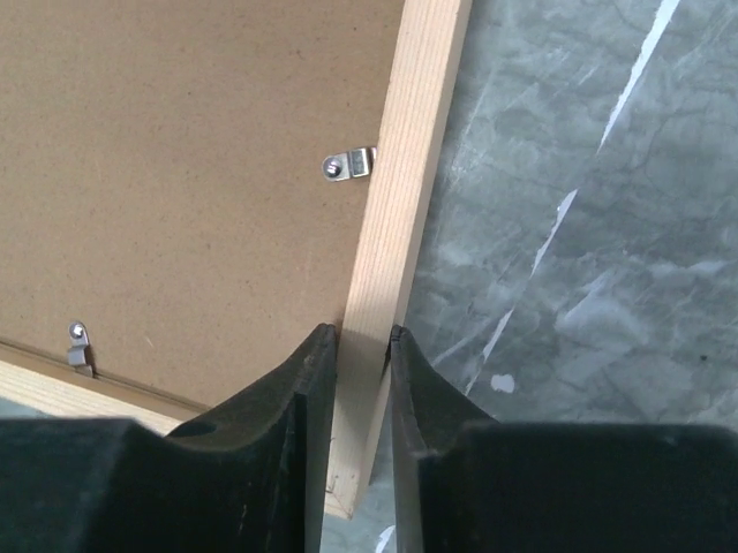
Measured from the camera, point (560, 407) is 5.9 inches away.
By my estimate, point (678, 386) is 5.6 inches from the camera.
In camera coordinates, point (422, 248) has a depth of 6.1 inches.
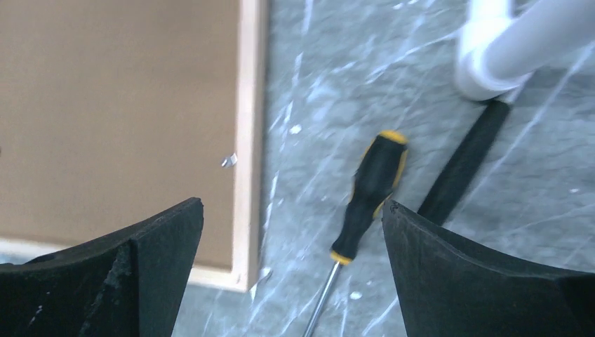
Measured from the camera, point (16, 277) is 2.1 inches away.
By my estimate, point (359, 216) is 8.6 inches from the camera.
In camera coordinates, point (365, 149) has a depth of 9.4 inches.
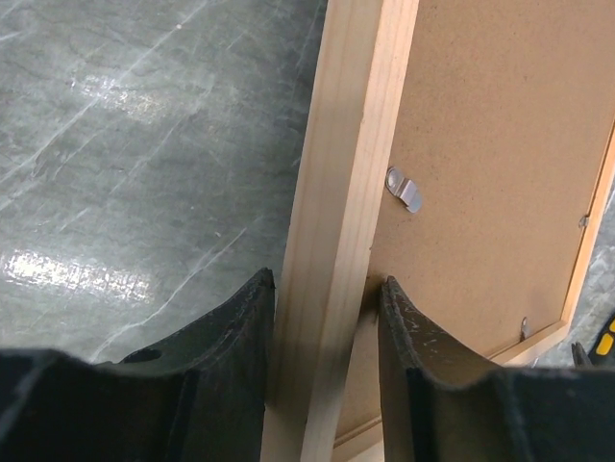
Measured from the camera, point (420, 268) is 6.7 inches away.
By my estimate, point (256, 335) is 4.2 inches from the camera.
In camera coordinates, point (413, 127) has a depth of 5.8 inches.
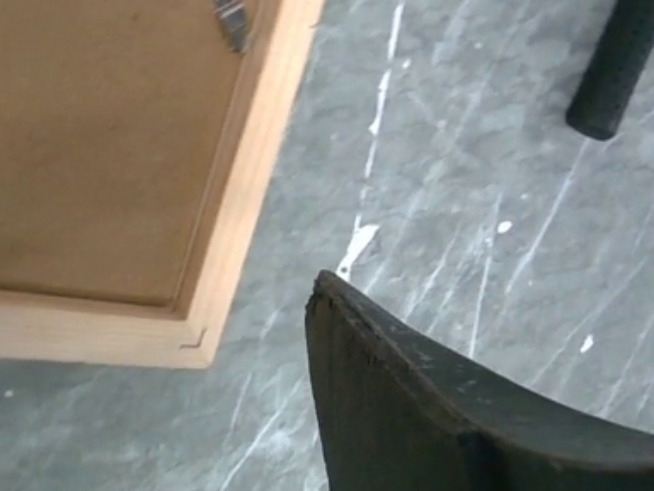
Measured from the camera, point (334, 241) is 10.7 inches away.
By my estimate, point (261, 145) is 8.4 inches from the camera.
In camera coordinates, point (240, 249) has a depth of 8.7 inches.
